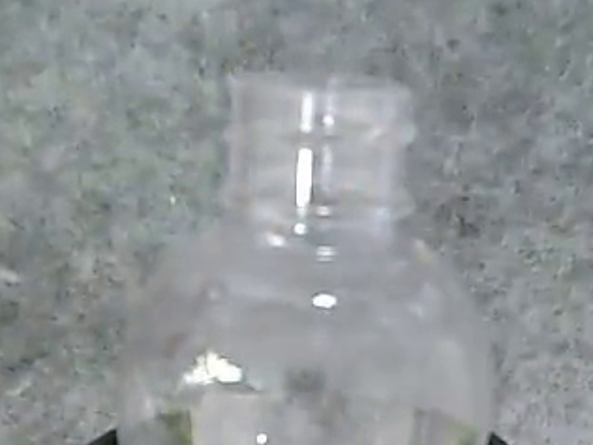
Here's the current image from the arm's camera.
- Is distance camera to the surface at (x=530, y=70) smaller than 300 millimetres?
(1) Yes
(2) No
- (1)
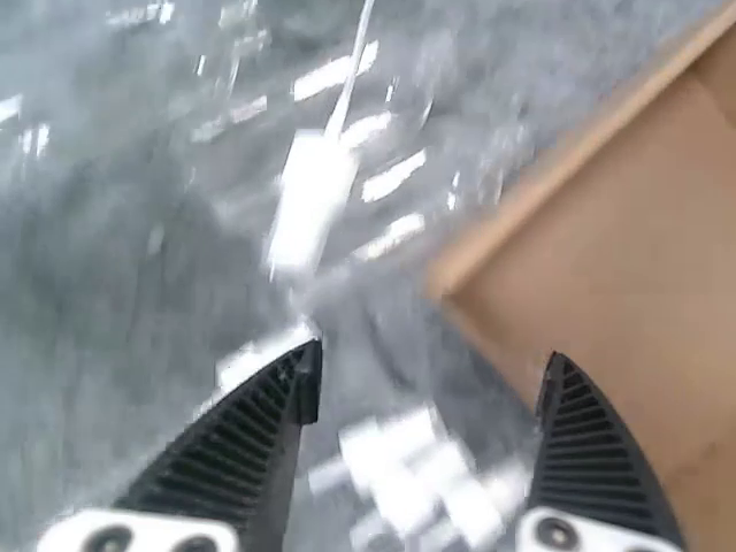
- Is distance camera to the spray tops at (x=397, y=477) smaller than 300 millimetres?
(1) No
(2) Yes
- (2)
